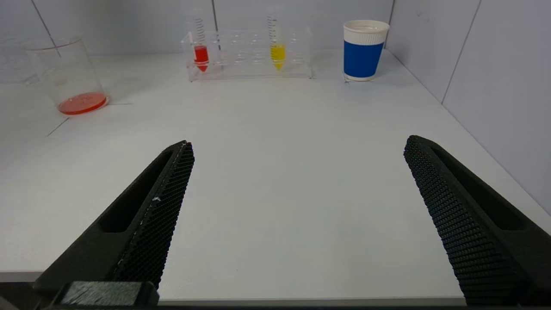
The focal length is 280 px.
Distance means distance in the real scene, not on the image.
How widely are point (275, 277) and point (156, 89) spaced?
0.433 meters

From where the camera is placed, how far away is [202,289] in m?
0.223

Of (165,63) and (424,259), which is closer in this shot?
(424,259)

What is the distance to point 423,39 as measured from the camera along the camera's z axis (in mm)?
498

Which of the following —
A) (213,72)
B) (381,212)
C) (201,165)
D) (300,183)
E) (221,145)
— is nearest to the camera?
(381,212)

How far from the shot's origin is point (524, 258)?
6.8 centimetres

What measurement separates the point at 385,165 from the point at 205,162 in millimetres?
220

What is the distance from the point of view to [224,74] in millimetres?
558

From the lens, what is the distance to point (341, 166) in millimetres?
337

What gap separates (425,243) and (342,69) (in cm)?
41.2

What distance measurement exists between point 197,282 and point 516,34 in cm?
41.1

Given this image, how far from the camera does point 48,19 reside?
25.19 inches

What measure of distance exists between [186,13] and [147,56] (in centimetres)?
14.1

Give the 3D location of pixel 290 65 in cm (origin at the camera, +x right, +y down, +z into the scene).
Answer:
(2.5, -18.1, 54.4)

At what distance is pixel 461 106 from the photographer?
1.316 ft

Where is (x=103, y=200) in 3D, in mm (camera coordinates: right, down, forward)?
(-188, 46, 302)

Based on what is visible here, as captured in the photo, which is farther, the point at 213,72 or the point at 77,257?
the point at 213,72

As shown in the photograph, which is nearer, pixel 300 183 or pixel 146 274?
pixel 146 274

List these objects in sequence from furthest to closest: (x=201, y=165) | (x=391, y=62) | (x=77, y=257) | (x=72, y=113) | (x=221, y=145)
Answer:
(x=391, y=62) → (x=72, y=113) → (x=221, y=145) → (x=201, y=165) → (x=77, y=257)

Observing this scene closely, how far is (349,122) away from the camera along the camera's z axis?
16.20 inches

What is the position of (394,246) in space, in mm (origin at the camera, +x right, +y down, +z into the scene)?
(104, 78, 249)

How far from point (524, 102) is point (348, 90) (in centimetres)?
24.9

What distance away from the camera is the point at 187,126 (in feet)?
1.368
